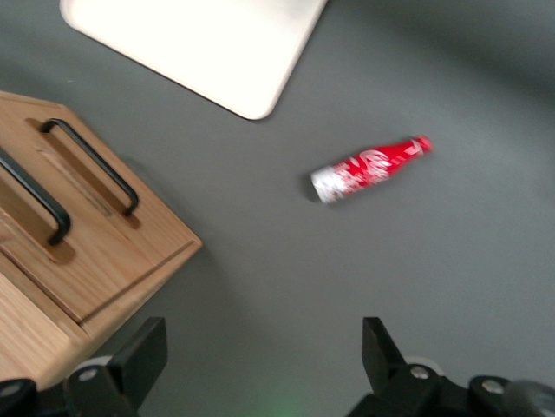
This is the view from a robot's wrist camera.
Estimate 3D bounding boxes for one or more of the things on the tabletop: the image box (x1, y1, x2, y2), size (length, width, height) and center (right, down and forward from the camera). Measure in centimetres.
1. red soda bottle: [310, 136, 433, 203]; [19.1, 5.4, 5.1]; [15.1, -6.9, 53.9] cm

